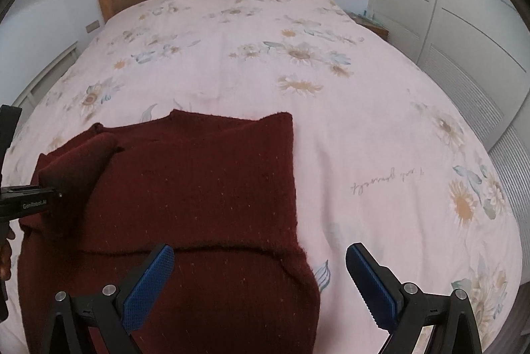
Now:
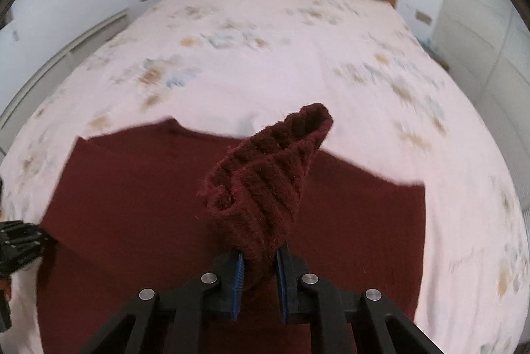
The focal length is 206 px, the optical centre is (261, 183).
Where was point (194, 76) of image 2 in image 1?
[119, 90]
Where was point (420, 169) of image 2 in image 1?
[302, 107]
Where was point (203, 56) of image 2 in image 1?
[128, 73]
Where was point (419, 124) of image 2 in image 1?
[312, 74]
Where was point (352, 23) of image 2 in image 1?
[270, 11]
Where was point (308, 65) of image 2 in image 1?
[208, 56]
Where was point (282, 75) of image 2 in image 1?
[183, 70]
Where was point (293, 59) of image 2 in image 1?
[196, 56]
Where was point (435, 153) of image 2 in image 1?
[328, 92]
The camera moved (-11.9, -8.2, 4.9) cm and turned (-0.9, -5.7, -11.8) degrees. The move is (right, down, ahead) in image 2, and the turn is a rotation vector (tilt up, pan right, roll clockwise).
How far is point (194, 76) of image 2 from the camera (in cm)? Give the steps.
Same point in image 1: (119, 90)
Lens distortion: too large to triangulate
Depth by eye ≈ 34.3 cm
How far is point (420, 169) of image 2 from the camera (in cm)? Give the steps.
Same point in image 1: (302, 107)
Lens distortion: too large to triangulate
Depth by eye ≈ 23.6 cm
